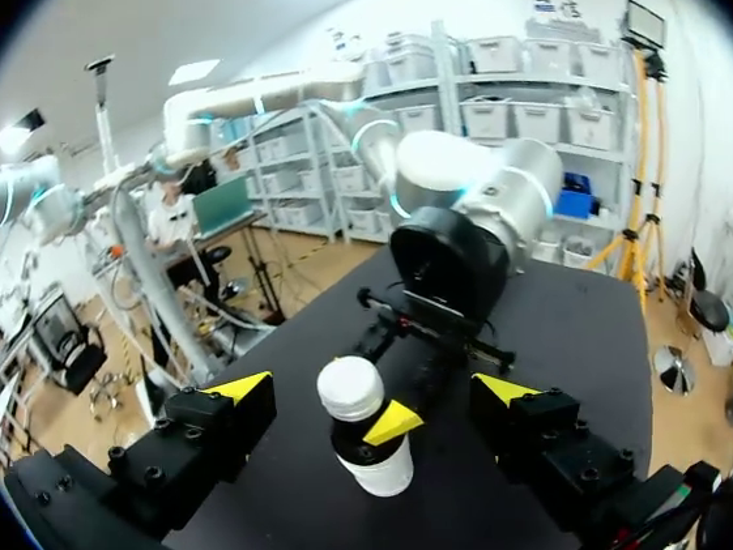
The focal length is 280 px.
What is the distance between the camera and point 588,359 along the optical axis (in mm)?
317

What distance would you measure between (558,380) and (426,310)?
0.282m

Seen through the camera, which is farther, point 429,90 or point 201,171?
point 201,171

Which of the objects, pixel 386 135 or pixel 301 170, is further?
pixel 301 170

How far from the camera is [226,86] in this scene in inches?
18.70

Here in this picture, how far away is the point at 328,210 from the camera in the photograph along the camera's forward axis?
2686 mm

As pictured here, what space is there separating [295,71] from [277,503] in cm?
79.0

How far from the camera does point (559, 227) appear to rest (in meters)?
1.551

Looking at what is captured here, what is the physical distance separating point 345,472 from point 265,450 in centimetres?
12.2

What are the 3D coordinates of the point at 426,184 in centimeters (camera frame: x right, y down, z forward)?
(7.1, -10.8, 31.3)

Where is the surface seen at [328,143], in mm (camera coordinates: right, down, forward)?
(-351, -1208, 2305)

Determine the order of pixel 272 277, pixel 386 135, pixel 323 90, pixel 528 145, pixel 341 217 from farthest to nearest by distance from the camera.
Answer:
pixel 341 217
pixel 272 277
pixel 323 90
pixel 386 135
pixel 528 145

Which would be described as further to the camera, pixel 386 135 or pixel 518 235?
pixel 386 135

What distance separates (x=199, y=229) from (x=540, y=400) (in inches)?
64.70

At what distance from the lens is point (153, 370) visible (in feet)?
3.411

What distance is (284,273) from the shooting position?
233.7 cm

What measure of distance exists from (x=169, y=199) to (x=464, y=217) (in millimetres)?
2370

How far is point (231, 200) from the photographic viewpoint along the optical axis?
140.3 centimetres

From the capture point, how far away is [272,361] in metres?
0.471

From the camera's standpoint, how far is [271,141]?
2.709 meters

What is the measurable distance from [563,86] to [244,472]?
216.3 centimetres

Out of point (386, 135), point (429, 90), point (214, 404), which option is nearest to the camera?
point (214, 404)

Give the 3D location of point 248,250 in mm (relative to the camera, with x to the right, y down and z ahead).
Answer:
(-747, -161, 1637)
